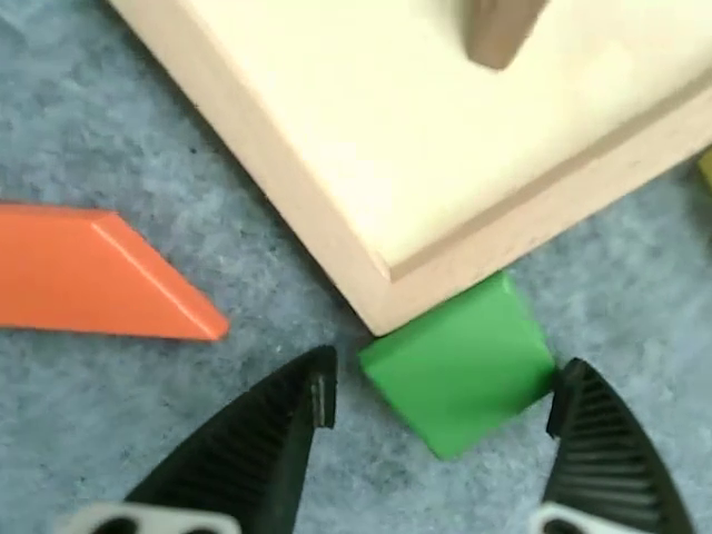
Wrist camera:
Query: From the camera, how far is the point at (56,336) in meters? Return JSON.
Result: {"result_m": 0.115}
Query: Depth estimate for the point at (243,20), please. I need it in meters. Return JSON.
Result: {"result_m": 0.090}
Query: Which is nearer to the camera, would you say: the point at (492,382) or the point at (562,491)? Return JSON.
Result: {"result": "point at (562,491)"}
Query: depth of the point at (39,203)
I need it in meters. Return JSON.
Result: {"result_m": 0.104}
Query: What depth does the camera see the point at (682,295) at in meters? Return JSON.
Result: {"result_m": 0.115}
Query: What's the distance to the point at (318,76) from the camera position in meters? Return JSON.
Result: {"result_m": 0.094}
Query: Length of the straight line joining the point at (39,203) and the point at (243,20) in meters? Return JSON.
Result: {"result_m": 0.057}
